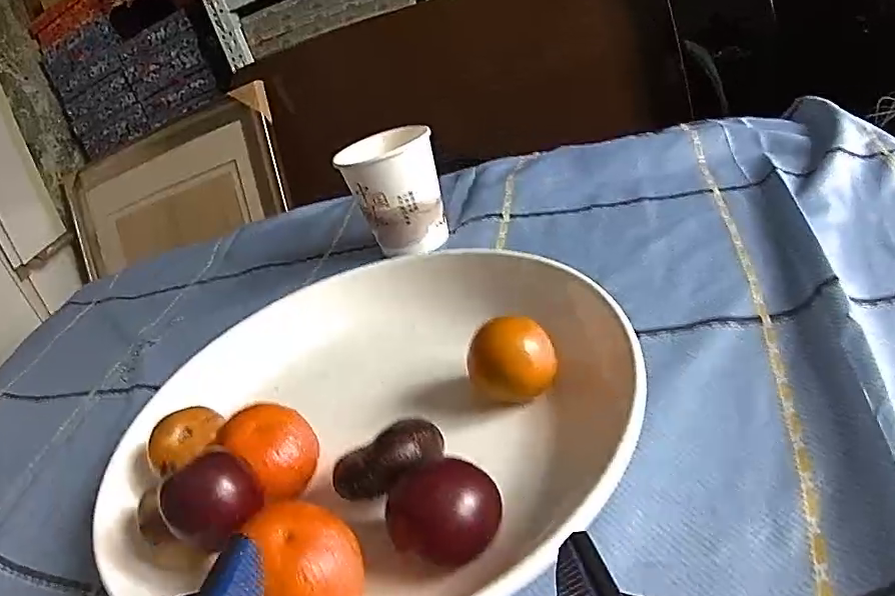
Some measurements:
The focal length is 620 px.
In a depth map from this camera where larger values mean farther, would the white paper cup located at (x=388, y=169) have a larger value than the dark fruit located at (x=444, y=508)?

yes

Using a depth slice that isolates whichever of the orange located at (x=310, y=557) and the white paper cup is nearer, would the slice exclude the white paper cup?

yes

